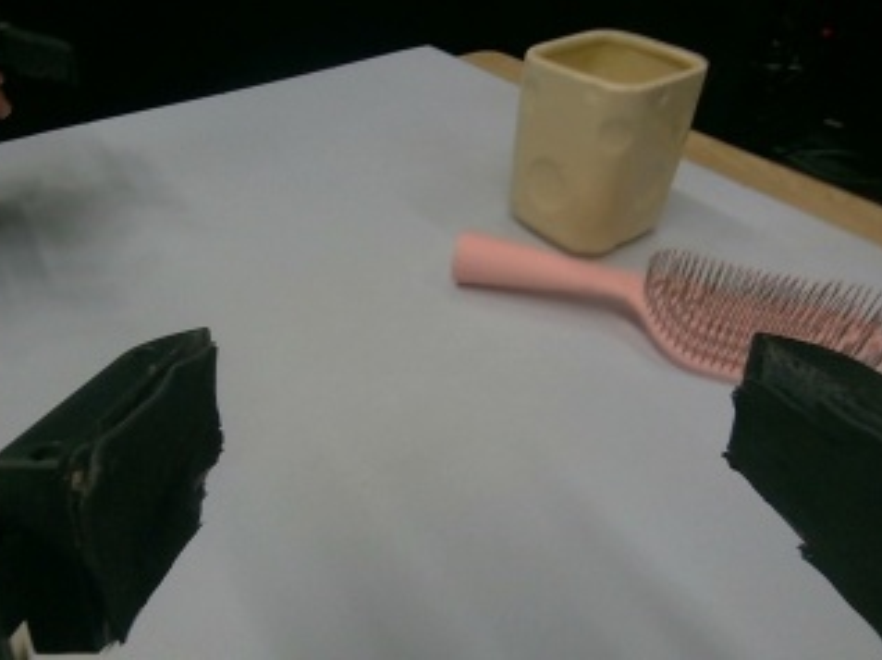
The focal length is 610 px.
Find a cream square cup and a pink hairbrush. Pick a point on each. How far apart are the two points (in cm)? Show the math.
Cream square cup: at (603, 137), depth ~ 31.9 cm
Pink hairbrush: at (683, 289), depth ~ 31.3 cm
Difference in the image plane ~ 9.1 cm
Depth difference = 31.9 - 31.3 = 0.6 cm
Straight-line distance = sqrt(difference in the image plane**2 + depth difference**2) = sqrt(9.1**2 + 0.6**2) = 9.1 cm
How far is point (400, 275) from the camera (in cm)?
36.5
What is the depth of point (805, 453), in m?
0.076
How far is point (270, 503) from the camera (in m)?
0.250
